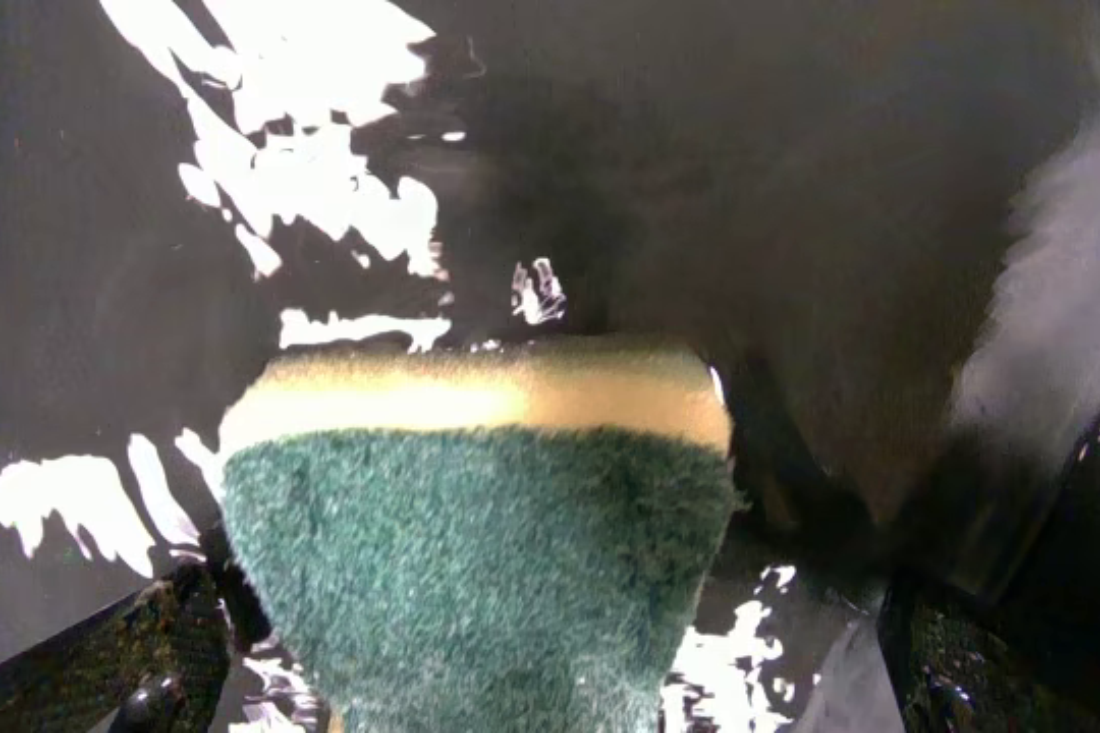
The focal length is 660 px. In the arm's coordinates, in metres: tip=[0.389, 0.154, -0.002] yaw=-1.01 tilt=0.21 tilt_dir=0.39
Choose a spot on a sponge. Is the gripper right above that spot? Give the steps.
Sponge: pixel (477, 501)
Spot straight below the gripper: (546, 603)
Offset right in the picture ~ -0.008 m
Offset up in the picture ~ 0.024 m
Picture right, in the arm's axes = (cos(yaw), sin(yaw)) = (cos(-1.01), sin(-1.01)) = (0.532, -0.847)
Picture up, in the arm's axes = (-sin(yaw), cos(yaw)) = (0.847, 0.532)
Move = offset right * picture right + offset up * picture up = -0.008 * (0.532, -0.847) + 0.024 * (0.847, 0.532) = (0.016, 0.020) m
Target = tip + move = (0.389, 0.154) + (0.016, 0.020) = (0.405, 0.174) m
Distance to move = sqrt(0.016**2 + 0.020**2) = 0.026 m
Lined up (within 0.02 m)? 0.026 >= 0.02, so no
